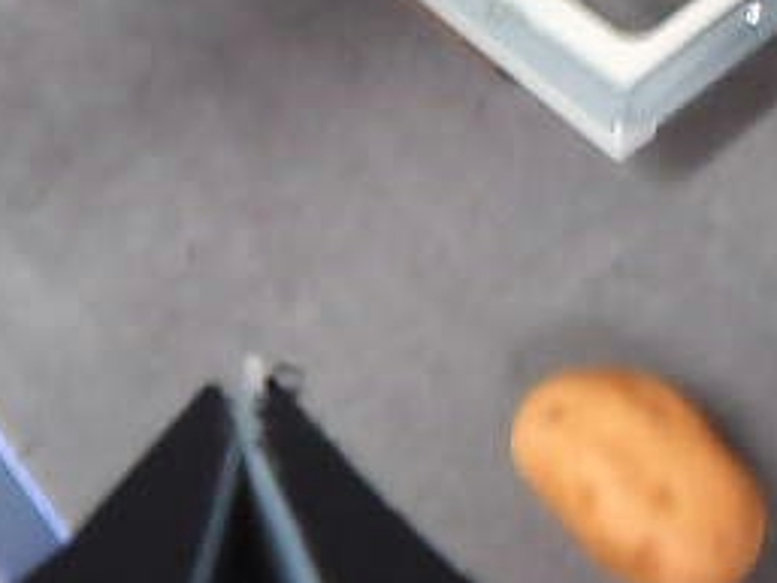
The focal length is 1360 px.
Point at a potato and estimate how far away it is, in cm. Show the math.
Location: (618, 451)
Endpoints: (579, 537), (709, 424)
Apparent size = √((709 − 579)² + (537 − 424)²) = 172 px
Actual size ≈ 5.9 cm
Distance from the camera = focal length × actual size ÷ apparent size = 1360 × 5.9 ÷ 172 = 46.7 cm
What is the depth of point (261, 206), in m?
0.601
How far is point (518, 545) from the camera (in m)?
0.505
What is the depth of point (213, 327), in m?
0.576
